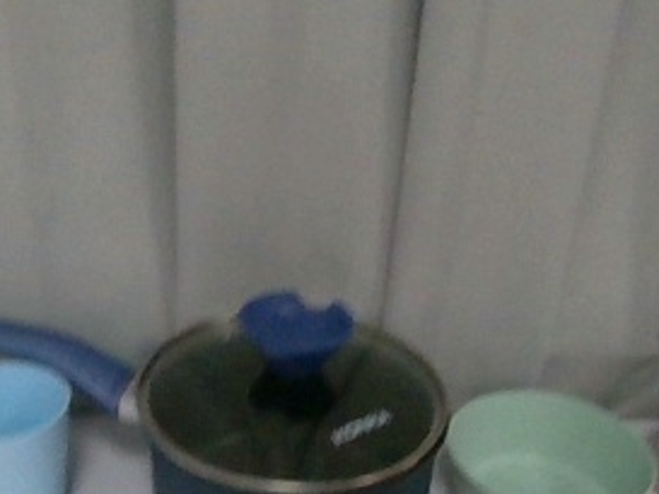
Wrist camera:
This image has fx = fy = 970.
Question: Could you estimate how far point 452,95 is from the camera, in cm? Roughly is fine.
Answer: Approximately 52 centimeters.

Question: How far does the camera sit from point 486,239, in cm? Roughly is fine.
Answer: Looks like 58 centimeters.

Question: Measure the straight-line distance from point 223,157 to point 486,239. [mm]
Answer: That's roughly 161 millimeters.

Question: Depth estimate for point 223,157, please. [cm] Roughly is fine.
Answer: About 53 centimeters from the camera.

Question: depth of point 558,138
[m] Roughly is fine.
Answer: About 0.54 meters from the camera.

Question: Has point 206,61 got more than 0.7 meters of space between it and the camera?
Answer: No.

